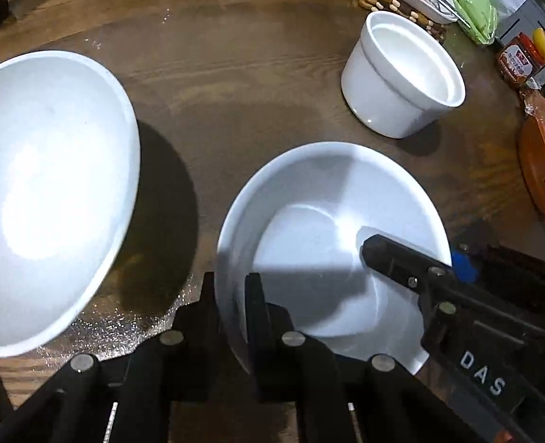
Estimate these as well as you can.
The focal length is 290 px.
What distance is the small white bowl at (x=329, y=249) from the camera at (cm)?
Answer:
16.5 centimeters
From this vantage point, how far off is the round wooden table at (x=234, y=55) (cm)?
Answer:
19.1 centimeters
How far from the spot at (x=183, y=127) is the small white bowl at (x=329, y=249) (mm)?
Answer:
114 millimeters
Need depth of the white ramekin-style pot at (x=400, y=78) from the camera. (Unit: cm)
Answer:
14.3 centimeters
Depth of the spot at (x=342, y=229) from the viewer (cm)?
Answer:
16.8 centimeters
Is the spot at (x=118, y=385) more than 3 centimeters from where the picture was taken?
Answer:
yes
